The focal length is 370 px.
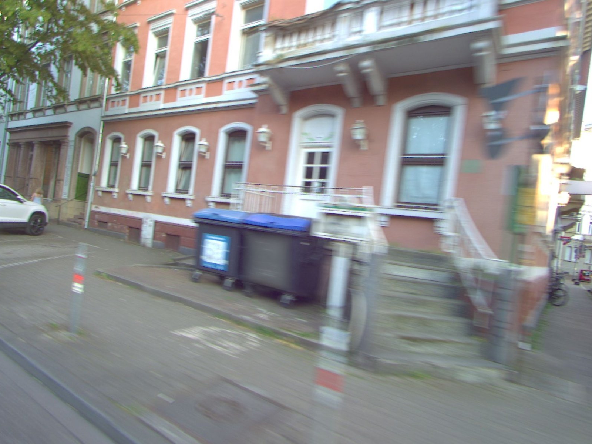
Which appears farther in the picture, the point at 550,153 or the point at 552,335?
the point at 552,335

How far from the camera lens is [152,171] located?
13.4m

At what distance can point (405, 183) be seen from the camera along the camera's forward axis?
7.72 metres

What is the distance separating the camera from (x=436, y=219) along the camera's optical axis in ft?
23.3

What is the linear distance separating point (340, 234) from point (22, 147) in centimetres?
2246

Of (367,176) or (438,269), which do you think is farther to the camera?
(367,176)

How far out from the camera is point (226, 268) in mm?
6473

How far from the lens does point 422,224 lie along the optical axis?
7.22m

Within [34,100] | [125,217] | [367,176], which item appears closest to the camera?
[367,176]

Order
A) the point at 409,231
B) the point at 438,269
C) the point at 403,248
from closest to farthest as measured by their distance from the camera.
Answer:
the point at 438,269, the point at 403,248, the point at 409,231

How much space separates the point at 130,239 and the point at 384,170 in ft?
33.8

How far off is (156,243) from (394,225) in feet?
28.6

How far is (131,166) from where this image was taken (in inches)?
556

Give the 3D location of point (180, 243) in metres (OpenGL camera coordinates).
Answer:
(-3.86, -0.69, -12.08)

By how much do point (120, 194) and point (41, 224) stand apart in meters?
3.00

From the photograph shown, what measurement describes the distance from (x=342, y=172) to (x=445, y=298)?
12.8 ft

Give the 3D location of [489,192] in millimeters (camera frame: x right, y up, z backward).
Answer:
(3467, 508, -6664)

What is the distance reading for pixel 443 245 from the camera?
684 cm

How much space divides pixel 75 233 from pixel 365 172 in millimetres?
11586

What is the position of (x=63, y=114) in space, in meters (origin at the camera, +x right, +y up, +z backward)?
(-11.41, 5.06, -17.73)

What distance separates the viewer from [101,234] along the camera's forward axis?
14735 millimetres

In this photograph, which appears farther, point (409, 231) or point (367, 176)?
point (367, 176)

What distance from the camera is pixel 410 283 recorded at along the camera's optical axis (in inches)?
203
